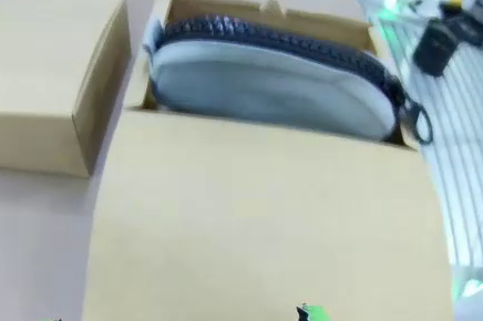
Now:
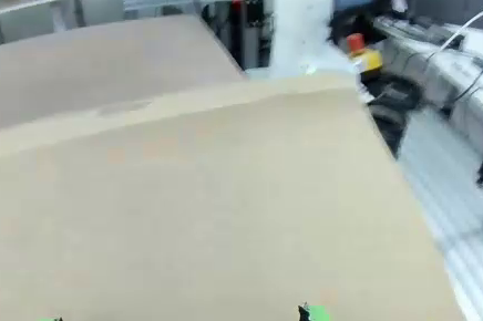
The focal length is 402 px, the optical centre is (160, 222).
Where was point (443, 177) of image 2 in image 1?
[480, 98]
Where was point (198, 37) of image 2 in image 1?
out of view
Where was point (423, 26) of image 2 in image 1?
out of view
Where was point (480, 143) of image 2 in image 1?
out of view
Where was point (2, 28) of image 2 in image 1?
out of view
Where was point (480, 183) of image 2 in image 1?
out of view
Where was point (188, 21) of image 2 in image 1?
out of view
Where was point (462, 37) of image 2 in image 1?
out of view
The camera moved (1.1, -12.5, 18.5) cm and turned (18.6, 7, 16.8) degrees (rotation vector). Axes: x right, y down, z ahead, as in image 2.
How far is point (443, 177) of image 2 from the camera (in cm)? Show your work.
In image 1: (480, 98)
Lens distortion: too large to triangulate
Depth: about 57.8 cm
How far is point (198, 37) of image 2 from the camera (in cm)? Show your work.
In image 1: out of view, so can't triangulate
Depth: about 69.1 cm
